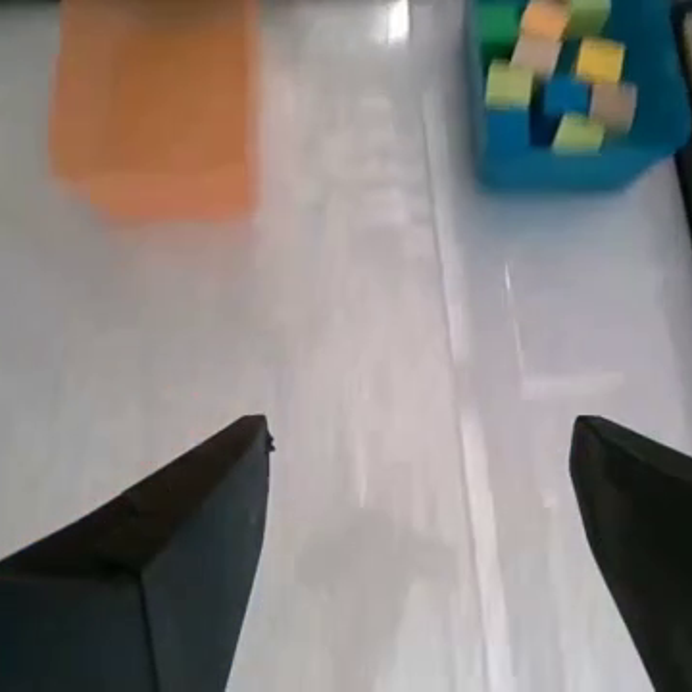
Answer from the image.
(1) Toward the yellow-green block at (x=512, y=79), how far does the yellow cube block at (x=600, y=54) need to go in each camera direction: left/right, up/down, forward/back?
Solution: left by 64 millimeters / down by 21 millimeters / back by 7 millimeters
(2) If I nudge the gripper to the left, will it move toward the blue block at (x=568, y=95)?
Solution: nope
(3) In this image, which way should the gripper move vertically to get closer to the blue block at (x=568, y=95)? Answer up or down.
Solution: up
